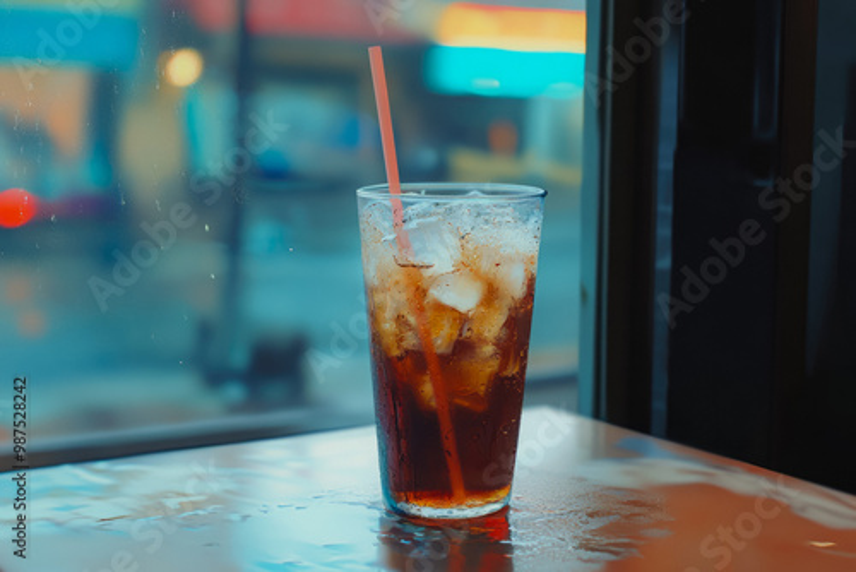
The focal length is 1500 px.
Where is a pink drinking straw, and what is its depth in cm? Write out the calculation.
Position in the image: (406, 256)
Edge pixels: (372, 47), (461, 499)
Span in pixels = sqrt((461 - 372)^2 + (499 - 47)^2) = 461 px
Physical span ≈ 20.7 cm
Distance from the camera = focal length * physical span / span in pixels = 1500 * 20.7 / 461 = 67.4 cm
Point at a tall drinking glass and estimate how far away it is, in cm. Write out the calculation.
Position in the image: (451, 338)
Edge pixels: (444, 516), (454, 184)
Span in pixels = sqrt((454 - 444)^2 + (516 - 184)^2) = 332 px
Physical span ≈ 14.7 cm
Distance from the camera = focal length * physical span / span in pixels = 1500 * 14.7 / 332 = 66.4 cm
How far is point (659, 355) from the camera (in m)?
0.97
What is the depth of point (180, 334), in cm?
88.5
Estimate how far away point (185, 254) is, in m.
0.88
